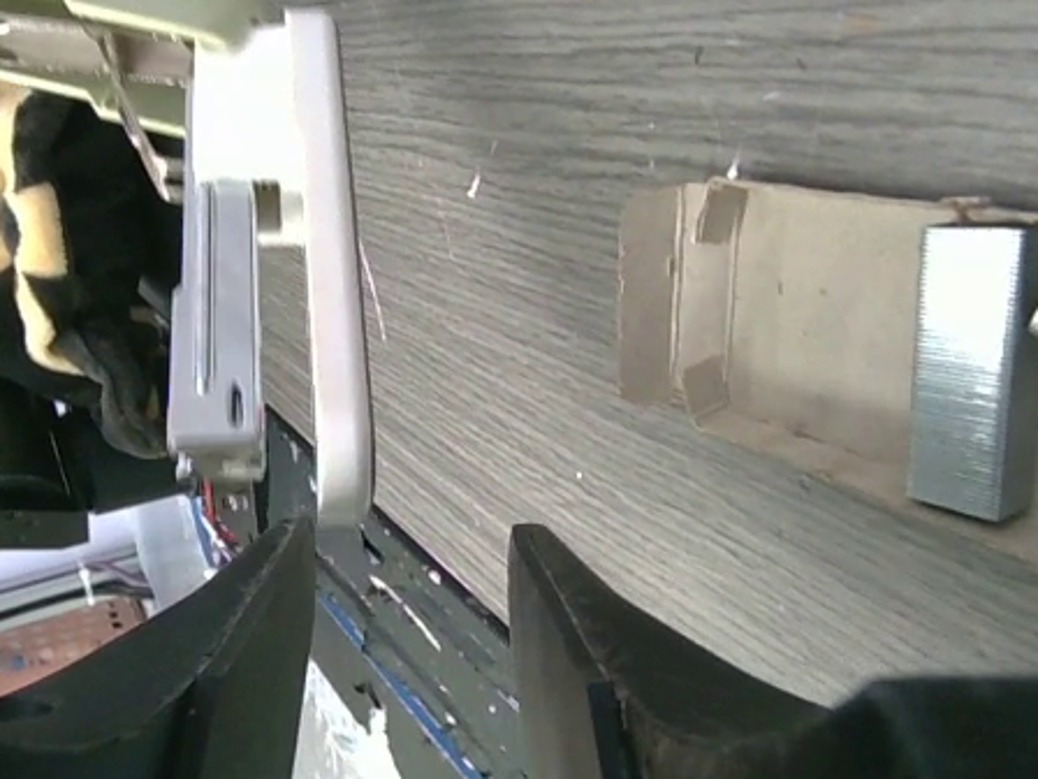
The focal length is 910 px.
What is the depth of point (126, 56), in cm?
18.4
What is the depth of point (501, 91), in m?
0.197
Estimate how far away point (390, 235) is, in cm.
25.7
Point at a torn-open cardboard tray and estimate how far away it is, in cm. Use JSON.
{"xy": [768, 295], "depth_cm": 14.4}
